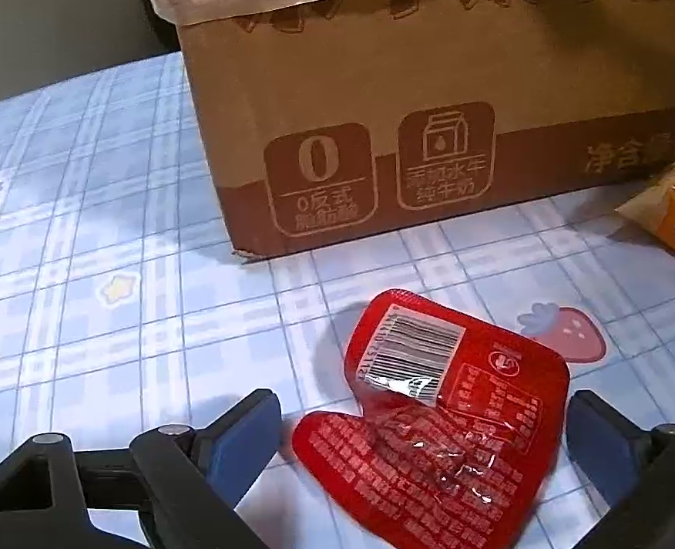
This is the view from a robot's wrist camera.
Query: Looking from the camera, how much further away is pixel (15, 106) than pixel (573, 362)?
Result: The depth gap between pixel (573, 362) and the farther pixel (15, 106) is 19.9cm.
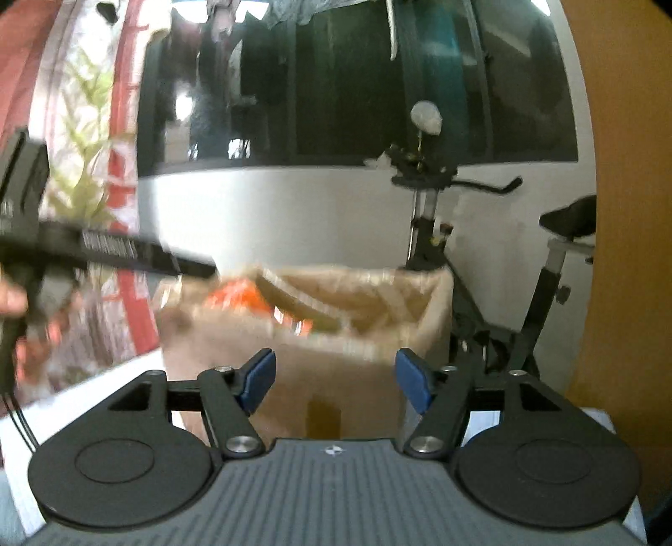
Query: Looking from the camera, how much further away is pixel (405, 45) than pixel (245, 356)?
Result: The depth gap between pixel (245, 356) and the farther pixel (405, 45) is 129.8cm.
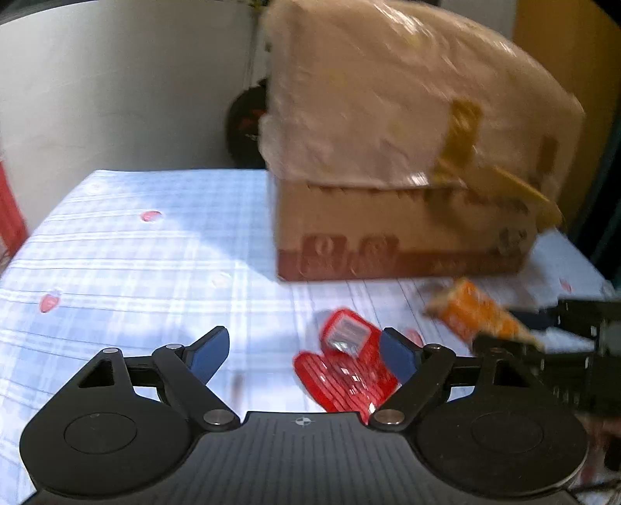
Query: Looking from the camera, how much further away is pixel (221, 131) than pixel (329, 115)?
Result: The depth gap between pixel (329, 115) and the farther pixel (221, 131) is 116.8cm.
